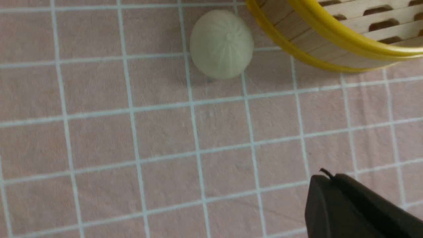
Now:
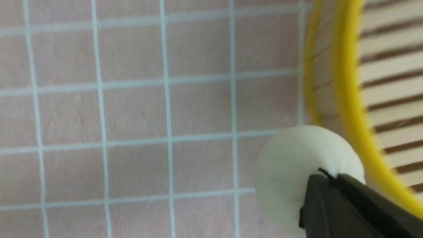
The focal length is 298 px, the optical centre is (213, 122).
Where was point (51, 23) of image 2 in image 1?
out of view
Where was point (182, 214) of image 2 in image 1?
[136, 82]
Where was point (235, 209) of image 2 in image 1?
[185, 77]
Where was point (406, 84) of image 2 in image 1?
out of view
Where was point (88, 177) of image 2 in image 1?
[38, 46]
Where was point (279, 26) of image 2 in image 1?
out of view
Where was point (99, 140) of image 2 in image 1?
[49, 9]
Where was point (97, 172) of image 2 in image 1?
[47, 42]
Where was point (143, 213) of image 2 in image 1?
[97, 83]
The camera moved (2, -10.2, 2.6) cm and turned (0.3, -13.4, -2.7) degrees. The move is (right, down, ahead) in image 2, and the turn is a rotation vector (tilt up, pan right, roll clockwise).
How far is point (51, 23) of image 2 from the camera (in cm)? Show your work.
In image 1: out of view, so can't triangulate
Estimated depth ≈ 21.6 cm
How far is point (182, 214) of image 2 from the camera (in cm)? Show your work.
In image 1: (136, 82)
Lens distortion: small
With the camera's turn undone = (136, 82) rotated by (-0.3, 13.4, 2.7) degrees = (209, 83)
Shift in y = 83 − 214 = -131 px
Pixels from centre = 83 − 122 = -39 px
Depth = (focal length × move down − pixels from centre × move ahead) / shift = (298 × (-10.2) − (-39) × 2.6) / (-131) = (-3039.6 − (-101.4)) / (-131) = -2938.2 / (-131) = 22.4 cm
